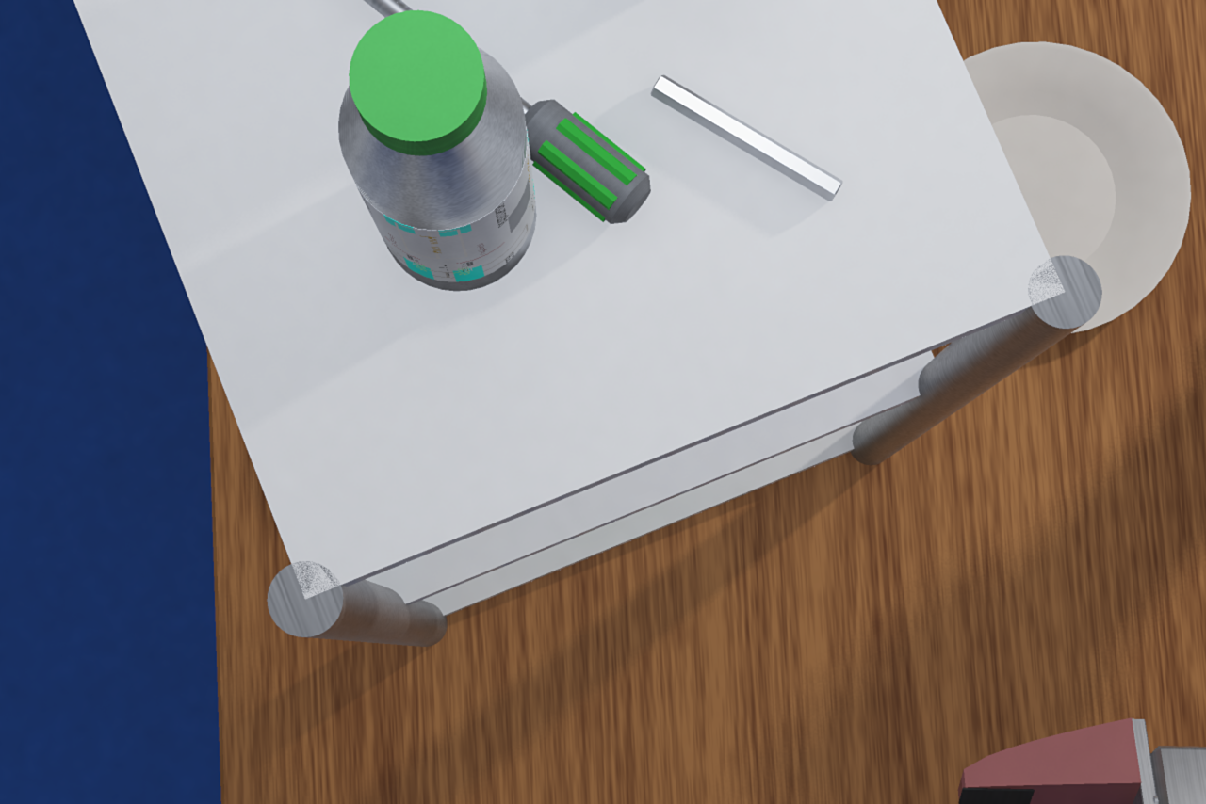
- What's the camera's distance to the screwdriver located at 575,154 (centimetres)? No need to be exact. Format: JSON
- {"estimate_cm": 57}
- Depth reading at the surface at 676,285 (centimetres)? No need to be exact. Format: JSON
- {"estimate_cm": 58}
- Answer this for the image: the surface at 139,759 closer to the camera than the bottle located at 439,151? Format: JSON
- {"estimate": false}
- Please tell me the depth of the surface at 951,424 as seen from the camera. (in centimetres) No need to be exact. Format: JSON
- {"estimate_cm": 100}
